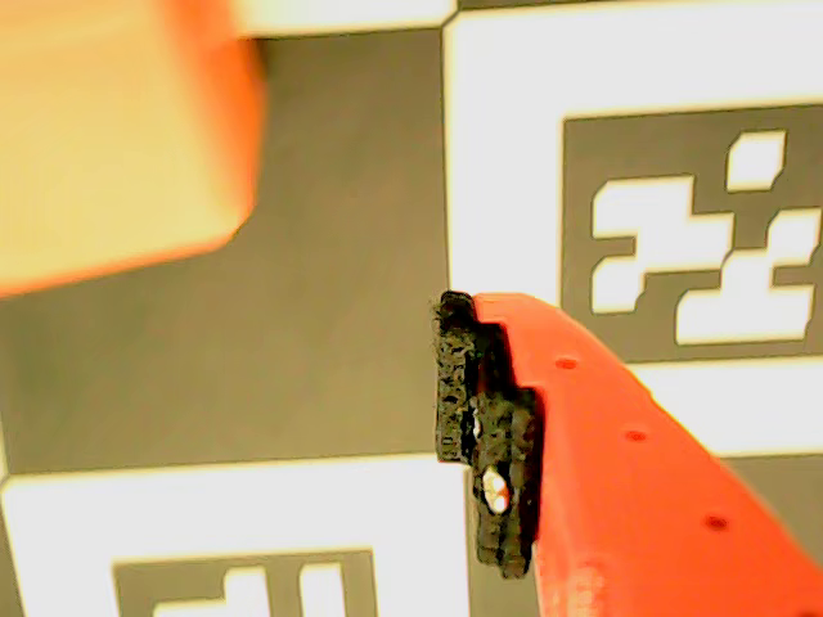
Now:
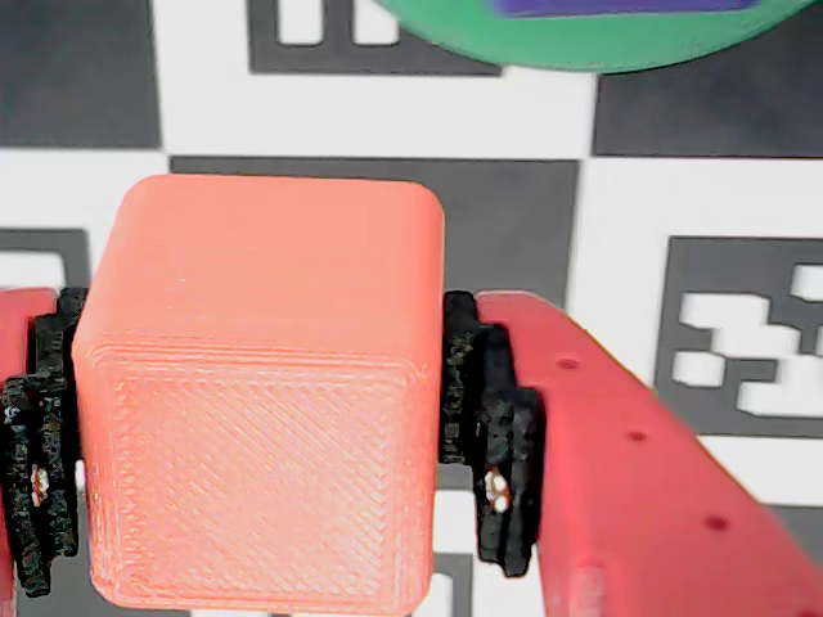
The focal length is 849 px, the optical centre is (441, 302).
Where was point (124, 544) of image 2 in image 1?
out of view
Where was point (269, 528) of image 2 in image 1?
out of view
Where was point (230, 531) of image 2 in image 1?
out of view
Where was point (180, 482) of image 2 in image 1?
out of view
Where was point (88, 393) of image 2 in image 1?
out of view
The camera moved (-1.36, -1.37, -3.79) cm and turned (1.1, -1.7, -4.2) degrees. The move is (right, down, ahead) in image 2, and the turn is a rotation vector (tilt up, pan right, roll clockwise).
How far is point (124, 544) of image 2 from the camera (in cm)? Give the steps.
Same point in image 1: out of view, so can't triangulate
Estimated depth ≈ 10.9 cm
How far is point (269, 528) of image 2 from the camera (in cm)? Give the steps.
Same point in image 1: out of view, so can't triangulate
Estimated depth ≈ 11.0 cm
